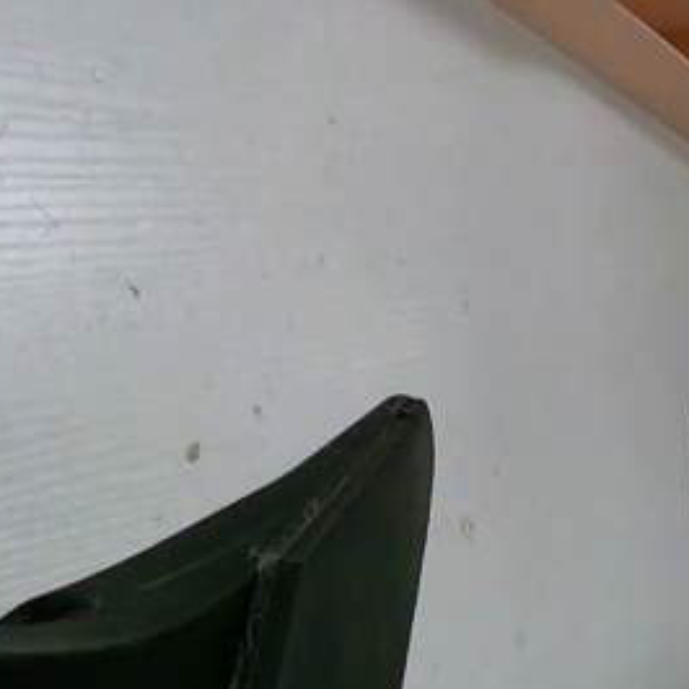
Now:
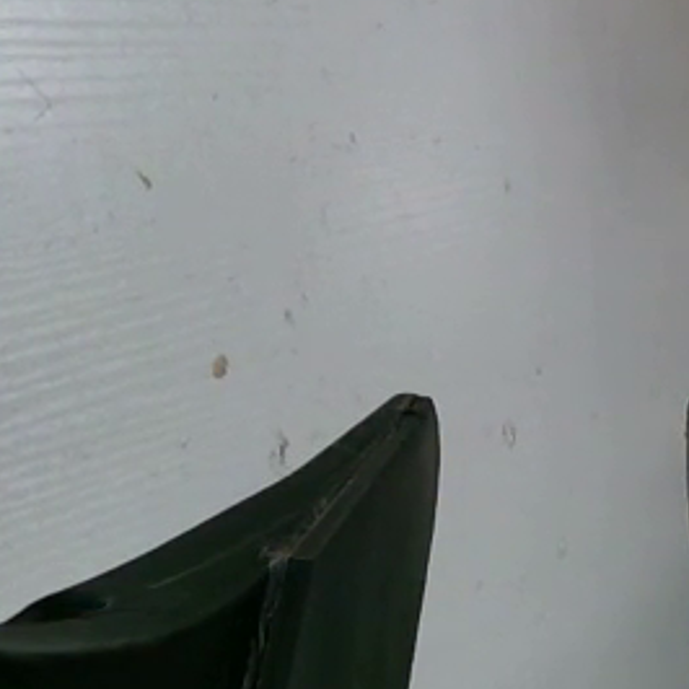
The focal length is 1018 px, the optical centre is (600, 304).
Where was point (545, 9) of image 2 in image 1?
[504, 150]
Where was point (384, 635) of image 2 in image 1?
on the gripper
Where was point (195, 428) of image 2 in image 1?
[168, 505]
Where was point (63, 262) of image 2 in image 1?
[58, 356]
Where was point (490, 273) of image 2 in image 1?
[450, 380]
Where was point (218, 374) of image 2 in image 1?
[191, 458]
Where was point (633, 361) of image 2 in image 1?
[592, 467]
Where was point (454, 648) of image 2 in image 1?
out of view
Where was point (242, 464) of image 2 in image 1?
hidden
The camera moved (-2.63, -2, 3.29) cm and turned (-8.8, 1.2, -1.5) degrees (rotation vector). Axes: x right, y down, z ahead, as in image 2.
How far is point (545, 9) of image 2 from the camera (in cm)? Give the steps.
Match in image 1: (504, 150)
Lens distortion: small
Corrected for the turn = (504, 150) rotated by (8.8, -1.2, 1.5) degrees = (485, -18)
Parallax in x = 485 − 545 = -60 px
Pixels from centre = 485 − 600 = -115 px
Depth = (focal length × move right − pixels from centre × move ahead) / parallax = (1018 × (-2.63) − (-115) × 3.29) / (-60) = (-2677.34 − (-378.35)) / (-60) = -2298.99 / (-60) = 38.3 cm
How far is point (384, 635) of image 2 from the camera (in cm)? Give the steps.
Match in image 1: it moves with the camera, so can't triangulate
Depth by eye ≈ 11.1 cm
